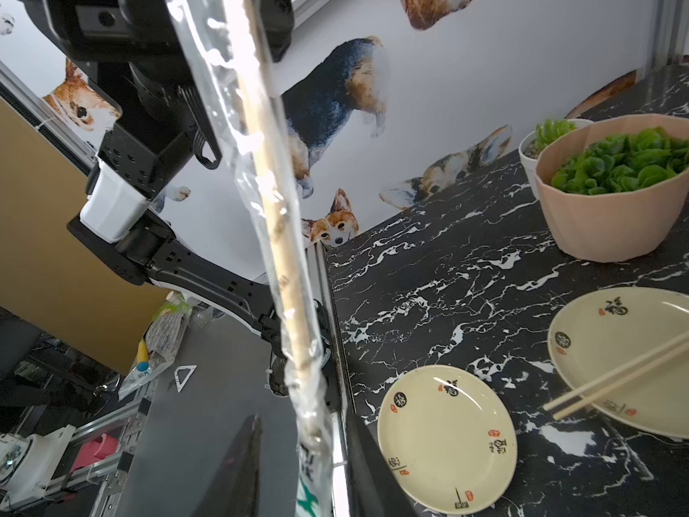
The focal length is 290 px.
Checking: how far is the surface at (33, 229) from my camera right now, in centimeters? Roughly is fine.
Depth: 70 cm.
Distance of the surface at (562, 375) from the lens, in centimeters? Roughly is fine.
The surface at (562, 375) sits about 35 cm away.
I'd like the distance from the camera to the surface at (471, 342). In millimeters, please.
I'd estimate 432 mm.
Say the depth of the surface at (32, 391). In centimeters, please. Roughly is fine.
That's 183 cm.
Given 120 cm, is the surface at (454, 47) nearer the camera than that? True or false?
True
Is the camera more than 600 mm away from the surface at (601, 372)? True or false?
False
